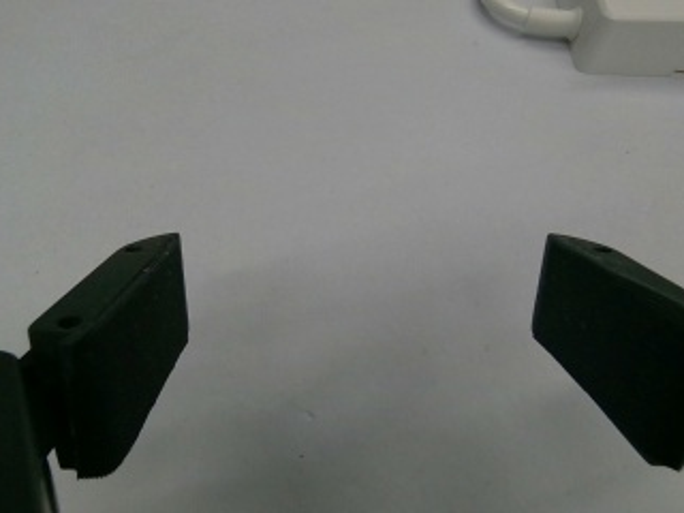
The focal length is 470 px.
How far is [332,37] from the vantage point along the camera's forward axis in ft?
0.685

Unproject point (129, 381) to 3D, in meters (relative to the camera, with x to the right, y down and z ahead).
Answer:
(-0.035, 0.020, 0.075)

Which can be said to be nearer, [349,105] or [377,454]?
[377,454]

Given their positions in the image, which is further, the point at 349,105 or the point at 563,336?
the point at 349,105

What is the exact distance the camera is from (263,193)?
16.3 cm

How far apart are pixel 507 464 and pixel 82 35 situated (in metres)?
0.245

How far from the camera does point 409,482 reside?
0.377 ft

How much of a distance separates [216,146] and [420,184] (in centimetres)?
7.7

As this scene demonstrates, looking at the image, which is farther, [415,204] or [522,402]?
[415,204]

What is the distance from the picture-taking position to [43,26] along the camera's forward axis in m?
0.217

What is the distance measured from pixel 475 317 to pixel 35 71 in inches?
8.29

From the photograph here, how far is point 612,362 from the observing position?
0.274 ft

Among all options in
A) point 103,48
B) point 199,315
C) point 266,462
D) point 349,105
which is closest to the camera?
point 266,462

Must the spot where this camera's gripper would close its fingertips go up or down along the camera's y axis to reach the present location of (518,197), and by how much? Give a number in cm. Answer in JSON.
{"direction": "up", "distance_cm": 2.2}

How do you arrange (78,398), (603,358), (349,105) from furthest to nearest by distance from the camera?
(349,105) > (603,358) > (78,398)

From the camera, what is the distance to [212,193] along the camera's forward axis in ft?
0.536

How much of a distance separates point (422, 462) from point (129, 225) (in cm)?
11.9

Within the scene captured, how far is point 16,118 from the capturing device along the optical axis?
0.605 ft

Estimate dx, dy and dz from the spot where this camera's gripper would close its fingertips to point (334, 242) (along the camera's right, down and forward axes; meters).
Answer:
(-0.010, -0.007, 0.040)

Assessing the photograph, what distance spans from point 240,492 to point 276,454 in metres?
0.012

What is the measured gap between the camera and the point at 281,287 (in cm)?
14.3

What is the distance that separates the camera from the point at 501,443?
0.119m

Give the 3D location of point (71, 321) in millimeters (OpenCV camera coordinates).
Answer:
(-40, 10, 68)

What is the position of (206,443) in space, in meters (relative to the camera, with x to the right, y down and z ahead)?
(-0.035, 0.049, 0.120)

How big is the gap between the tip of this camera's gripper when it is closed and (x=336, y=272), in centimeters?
3.5

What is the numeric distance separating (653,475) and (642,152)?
113 mm

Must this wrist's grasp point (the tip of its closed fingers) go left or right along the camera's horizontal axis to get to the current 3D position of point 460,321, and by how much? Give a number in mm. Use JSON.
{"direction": "right", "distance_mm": 27}
